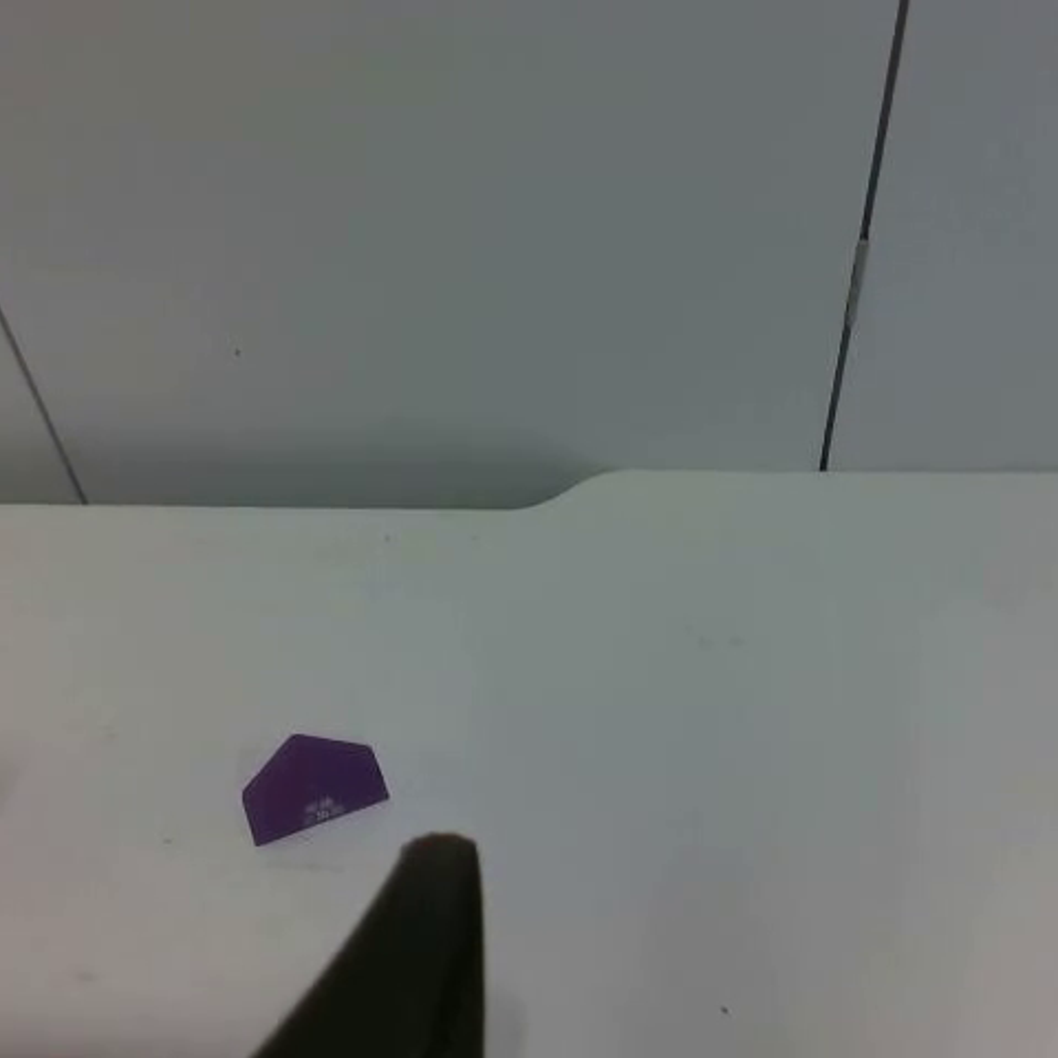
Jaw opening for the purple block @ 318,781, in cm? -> 3.8
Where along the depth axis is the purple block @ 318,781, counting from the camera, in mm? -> 577
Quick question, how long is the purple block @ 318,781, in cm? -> 5.9
